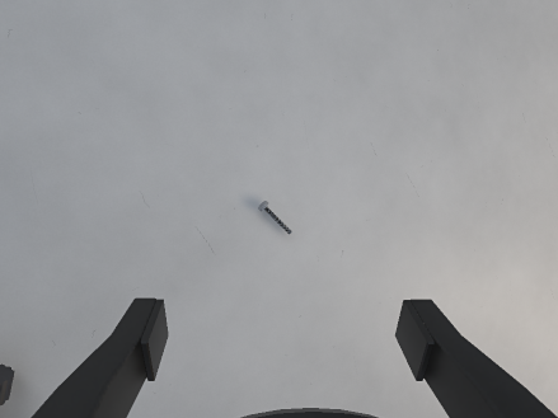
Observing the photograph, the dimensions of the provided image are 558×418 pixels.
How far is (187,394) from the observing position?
20.4 cm

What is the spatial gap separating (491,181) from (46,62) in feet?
1.065

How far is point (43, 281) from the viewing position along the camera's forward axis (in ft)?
0.580

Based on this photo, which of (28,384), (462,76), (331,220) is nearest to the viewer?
(28,384)

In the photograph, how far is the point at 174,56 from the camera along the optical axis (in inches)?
8.08

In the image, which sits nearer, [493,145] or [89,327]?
[89,327]

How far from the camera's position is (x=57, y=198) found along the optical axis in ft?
0.591

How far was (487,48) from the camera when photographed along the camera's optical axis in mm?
304

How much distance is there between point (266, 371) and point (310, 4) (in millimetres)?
242

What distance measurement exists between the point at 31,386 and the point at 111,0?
20.9 centimetres

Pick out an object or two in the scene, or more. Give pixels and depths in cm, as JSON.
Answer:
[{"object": "bolt", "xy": [273, 216], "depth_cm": 22.2}]

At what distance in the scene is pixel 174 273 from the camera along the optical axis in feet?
0.664

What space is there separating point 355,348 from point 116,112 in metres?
0.216

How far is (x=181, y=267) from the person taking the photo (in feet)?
0.669

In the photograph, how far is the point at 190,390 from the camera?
20.4cm

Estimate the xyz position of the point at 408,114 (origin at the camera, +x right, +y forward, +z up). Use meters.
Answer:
(0.096, 0.271, 0.070)

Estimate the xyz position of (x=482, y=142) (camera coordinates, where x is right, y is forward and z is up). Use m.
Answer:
(0.166, 0.300, 0.054)

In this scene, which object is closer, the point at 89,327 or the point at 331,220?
the point at 89,327
